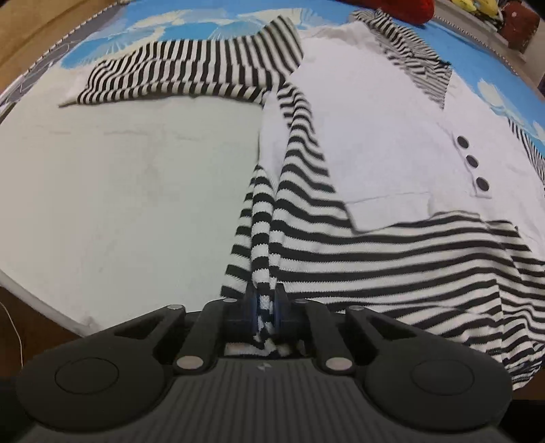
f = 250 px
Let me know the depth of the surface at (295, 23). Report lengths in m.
0.391 meters
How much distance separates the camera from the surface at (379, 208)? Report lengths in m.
0.197 meters
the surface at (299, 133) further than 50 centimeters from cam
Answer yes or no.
no
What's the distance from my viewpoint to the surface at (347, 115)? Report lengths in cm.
25.6 centimeters
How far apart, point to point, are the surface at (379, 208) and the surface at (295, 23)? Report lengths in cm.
44.5 centimeters
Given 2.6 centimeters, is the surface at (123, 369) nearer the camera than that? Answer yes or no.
no
